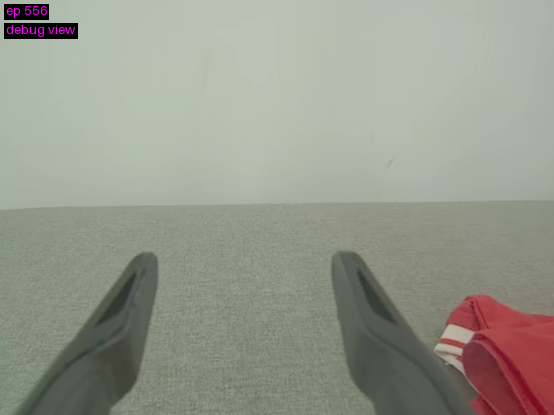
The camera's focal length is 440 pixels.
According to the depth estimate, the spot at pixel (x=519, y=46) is sixty-four centimetres from the camera.
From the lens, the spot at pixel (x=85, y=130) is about sixty centimetres away.
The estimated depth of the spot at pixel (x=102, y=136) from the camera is sixty centimetres.
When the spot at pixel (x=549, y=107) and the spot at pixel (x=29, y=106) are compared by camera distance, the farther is the spot at pixel (x=549, y=107).
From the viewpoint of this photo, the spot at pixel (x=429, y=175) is seventy centimetres away.
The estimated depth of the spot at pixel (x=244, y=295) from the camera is thirty-one centimetres.
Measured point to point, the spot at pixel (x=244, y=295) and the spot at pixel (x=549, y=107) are sixty-one centimetres apart.
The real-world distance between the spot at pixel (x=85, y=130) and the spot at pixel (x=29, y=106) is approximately eight centimetres.
